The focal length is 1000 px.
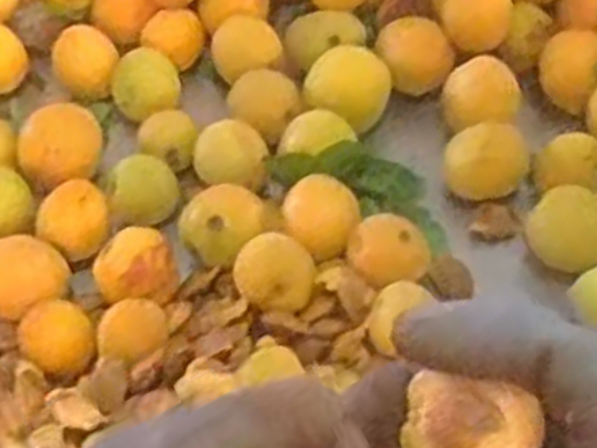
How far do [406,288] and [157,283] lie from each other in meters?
0.11

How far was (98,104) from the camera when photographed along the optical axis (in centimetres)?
56.7

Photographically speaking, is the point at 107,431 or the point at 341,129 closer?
the point at 107,431

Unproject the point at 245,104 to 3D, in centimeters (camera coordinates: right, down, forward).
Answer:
(-2.9, -6.4, 53.7)

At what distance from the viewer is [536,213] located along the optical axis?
1.567 ft

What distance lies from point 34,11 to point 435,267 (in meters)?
0.28

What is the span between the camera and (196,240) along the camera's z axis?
1.577ft

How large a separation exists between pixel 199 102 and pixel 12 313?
0.616 ft

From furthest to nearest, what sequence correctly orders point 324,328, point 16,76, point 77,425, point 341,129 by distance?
point 16,76
point 341,129
point 324,328
point 77,425

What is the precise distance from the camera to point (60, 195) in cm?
49.0

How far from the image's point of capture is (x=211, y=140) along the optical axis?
1.676 feet

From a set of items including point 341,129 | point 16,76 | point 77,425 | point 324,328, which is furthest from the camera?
point 16,76

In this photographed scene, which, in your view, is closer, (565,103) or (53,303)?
(53,303)

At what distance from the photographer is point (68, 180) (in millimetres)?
496

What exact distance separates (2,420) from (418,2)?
12.69 inches

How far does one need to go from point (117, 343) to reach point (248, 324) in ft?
0.19

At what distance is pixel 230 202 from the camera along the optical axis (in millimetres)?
485

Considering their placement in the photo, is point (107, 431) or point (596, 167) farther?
point (596, 167)

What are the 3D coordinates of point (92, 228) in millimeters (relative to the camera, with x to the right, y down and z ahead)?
(-101, 2, 489)

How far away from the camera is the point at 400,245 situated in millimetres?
468

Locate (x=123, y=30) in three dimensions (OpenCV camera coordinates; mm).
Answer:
(-103, -114, 581)

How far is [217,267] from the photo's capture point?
48.3 cm
